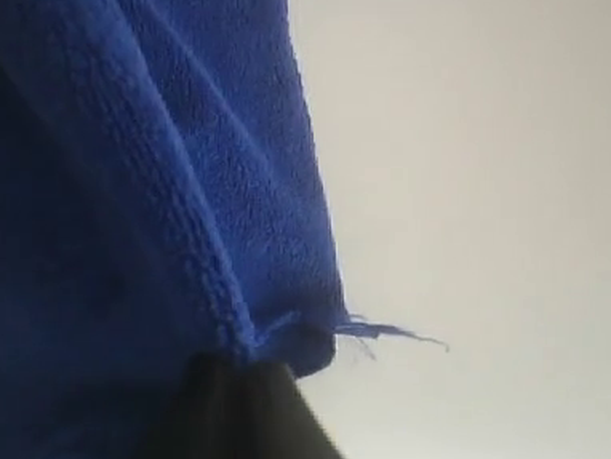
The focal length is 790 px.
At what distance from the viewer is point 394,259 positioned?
0.972 ft

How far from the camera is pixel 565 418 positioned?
14.02 inches

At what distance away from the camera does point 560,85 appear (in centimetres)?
38.1

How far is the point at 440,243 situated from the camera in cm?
31.5

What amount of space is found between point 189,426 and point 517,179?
28.3cm

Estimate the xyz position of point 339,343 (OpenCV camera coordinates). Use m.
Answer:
(0.012, 0.039, 0.274)

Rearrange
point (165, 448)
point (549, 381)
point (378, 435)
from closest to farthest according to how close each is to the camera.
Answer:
point (165, 448), point (378, 435), point (549, 381)

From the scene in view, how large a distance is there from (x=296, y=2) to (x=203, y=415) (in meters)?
0.21

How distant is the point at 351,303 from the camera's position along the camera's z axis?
0.919 ft

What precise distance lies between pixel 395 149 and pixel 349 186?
3.0 centimetres

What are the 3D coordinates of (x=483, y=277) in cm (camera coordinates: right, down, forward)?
(7.2, 1.9, 33.0)

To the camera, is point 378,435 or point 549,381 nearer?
point 378,435

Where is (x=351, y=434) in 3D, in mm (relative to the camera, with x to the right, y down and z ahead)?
(15, 70, 274)

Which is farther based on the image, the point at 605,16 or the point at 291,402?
the point at 605,16

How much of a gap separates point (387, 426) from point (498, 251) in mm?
94

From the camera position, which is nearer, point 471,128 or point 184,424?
point 184,424

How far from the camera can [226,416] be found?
0.321 feet

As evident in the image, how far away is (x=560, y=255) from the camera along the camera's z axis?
1.204 ft

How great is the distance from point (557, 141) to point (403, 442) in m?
0.16

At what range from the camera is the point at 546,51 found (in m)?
0.38

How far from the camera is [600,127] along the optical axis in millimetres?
400

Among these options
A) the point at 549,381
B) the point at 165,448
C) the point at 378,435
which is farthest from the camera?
the point at 549,381
